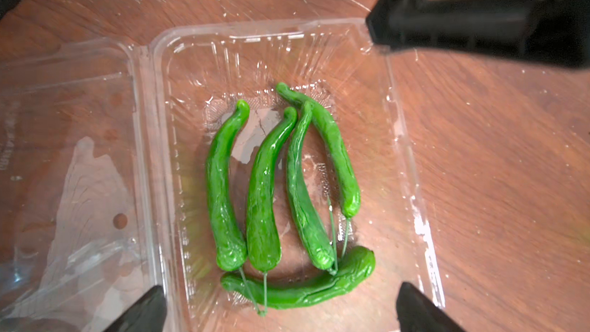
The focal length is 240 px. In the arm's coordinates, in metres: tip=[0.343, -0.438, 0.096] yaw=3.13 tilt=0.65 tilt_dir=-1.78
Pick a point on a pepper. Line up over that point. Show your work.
Pepper: pixel (306, 293)
Where the gripper would land: (272, 259)
Error right in the picture ≈ 0.024 m
Error up in the picture ≈ -0.024 m
Picture right, in the arm's axes = (cos(yaw), sin(yaw)) = (cos(3.13), sin(3.13)) = (-1.000, 0.012)
Picture up, in the arm's axes = (-sin(yaw), cos(yaw)) = (-0.012, -1.000)
Move = error right · picture right + error up · picture up = 0.024 · (-1.000, 0.012) + (-0.024) · (-0.012, -1.000) = (-0.024, 0.024) m
New position = tip + move = (0.343, -0.438) + (-0.024, 0.024) = (0.319, -0.414) m
Length of the move = √((-0.024)² + 0.024²) = 0.034 m
Lined up to begin with (within 0.02 m)? 0.034 ≥ 0.02, so no
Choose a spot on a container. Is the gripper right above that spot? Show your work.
Container: pixel (79, 132)
Where the gripper would land: (272, 259)
Error right in the picture ≈ -0.126 m
Error up in the picture ≈ 0.075 m
Picture right, in the arm's axes = (cos(yaw), sin(yaw)) = (cos(3.13), sin(3.13)) = (-1.000, 0.012)
Picture up, in the arm's axes = (-sin(yaw), cos(yaw)) = (-0.012, -1.000)
Move = error right · picture right + error up · picture up = -0.126 · (-1.000, 0.012) + 0.075 · (-0.012, -1.000) = (0.125, -0.077) m
New position = tip + move = (0.343, -0.438) + (0.125, -0.077) = (0.468, -0.515) m
Length of the move = √(0.125² + (-0.077)²) = 0.147 m
Lined up (within 0.02 m)? 0.147 ≥ 0.02, so no
